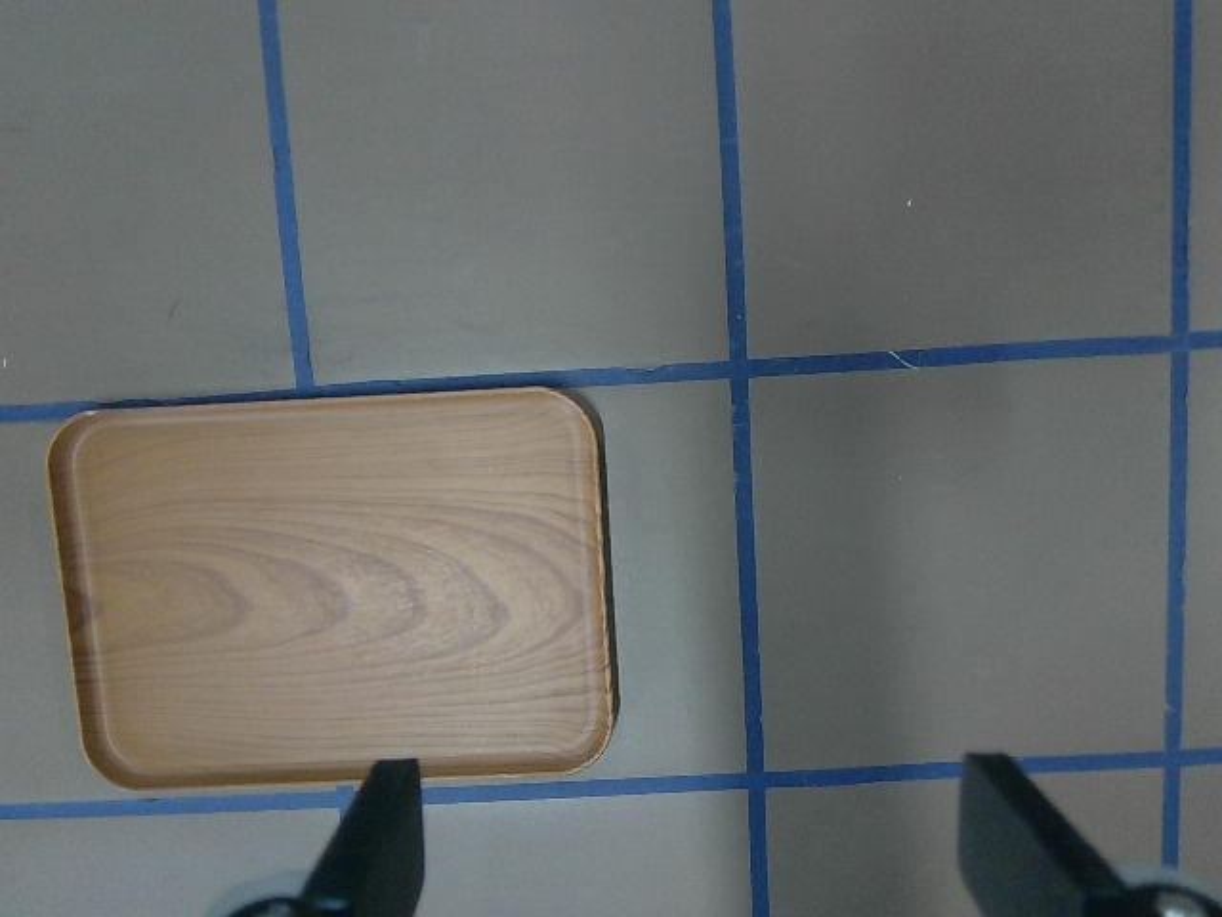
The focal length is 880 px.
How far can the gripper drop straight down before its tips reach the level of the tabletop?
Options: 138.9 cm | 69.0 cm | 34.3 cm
34.3 cm
